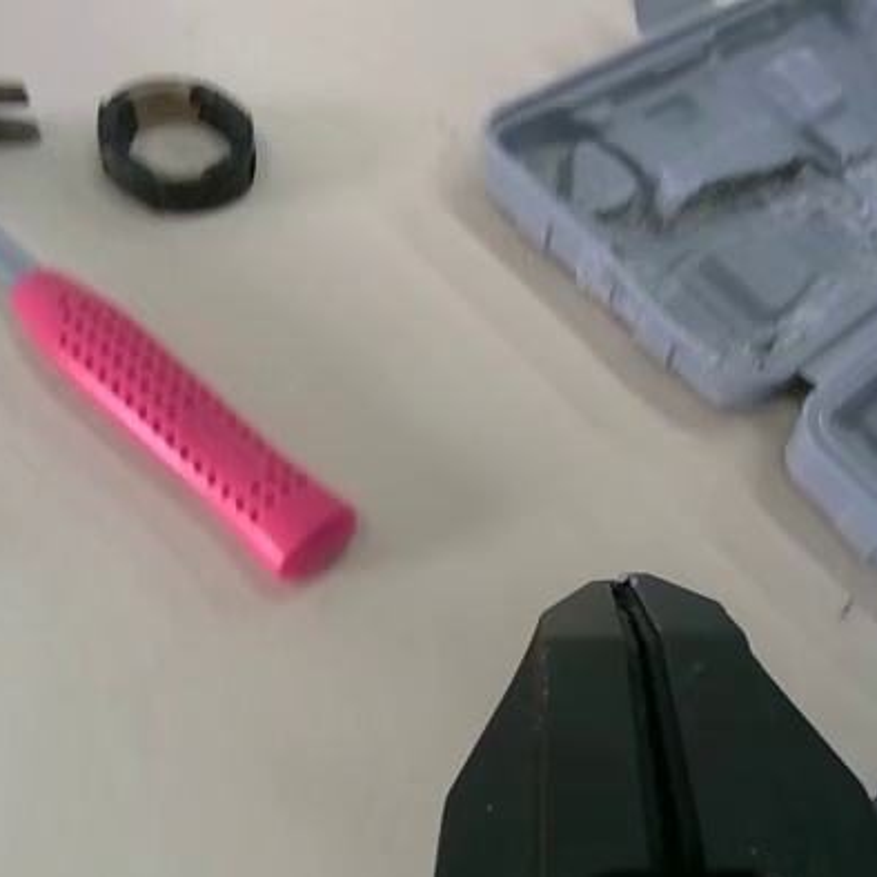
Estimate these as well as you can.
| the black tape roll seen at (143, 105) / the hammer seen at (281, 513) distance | 14.6cm |
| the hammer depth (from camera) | 19.4cm |
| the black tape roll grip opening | 4.1cm |
